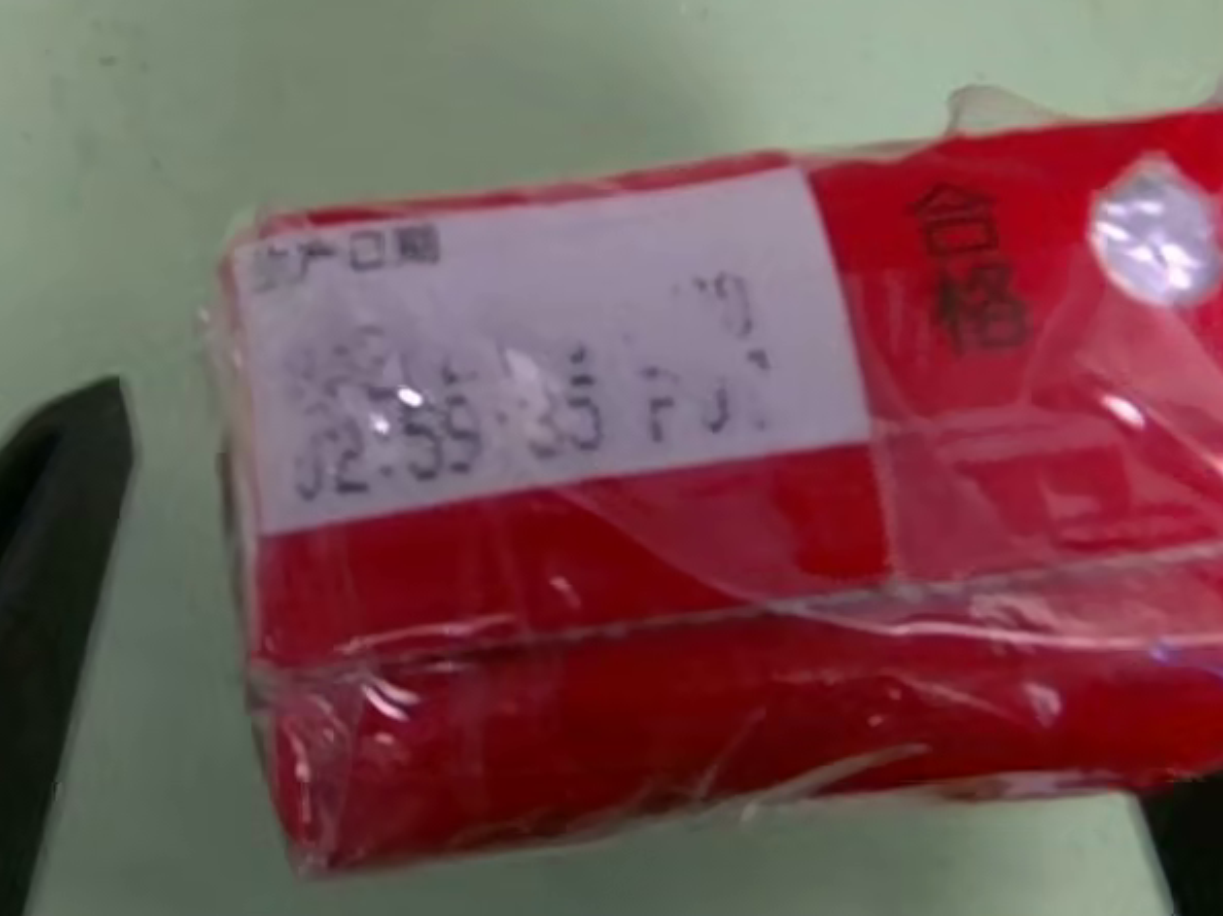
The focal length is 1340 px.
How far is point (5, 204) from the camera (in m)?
0.15
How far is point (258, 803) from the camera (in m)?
0.14
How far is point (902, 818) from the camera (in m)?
0.14
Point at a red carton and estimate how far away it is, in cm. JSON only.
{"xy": [779, 492], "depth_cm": 5.3}
